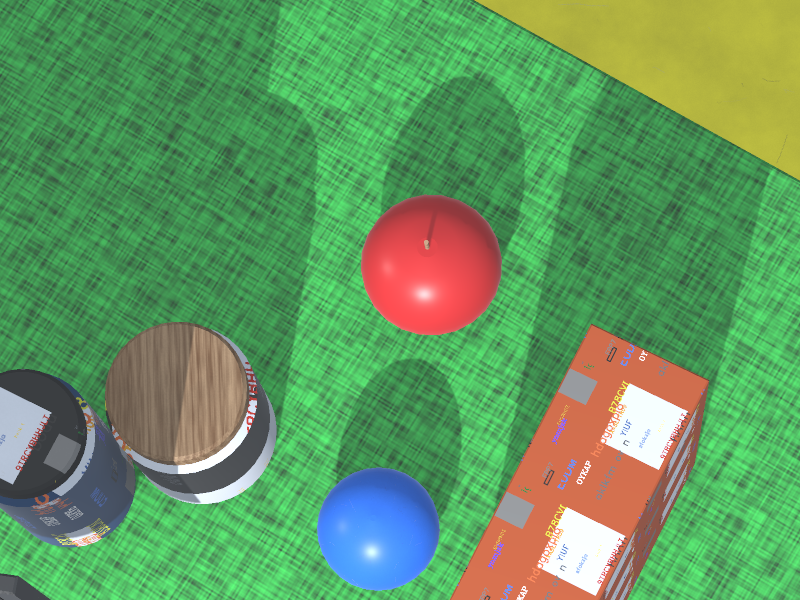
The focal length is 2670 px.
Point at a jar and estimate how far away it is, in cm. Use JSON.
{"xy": [190, 412], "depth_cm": 139.7}
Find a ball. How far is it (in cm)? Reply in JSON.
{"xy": [378, 529], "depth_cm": 142.2}
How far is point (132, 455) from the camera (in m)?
1.412
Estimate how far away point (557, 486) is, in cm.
127.6
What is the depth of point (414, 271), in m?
1.452
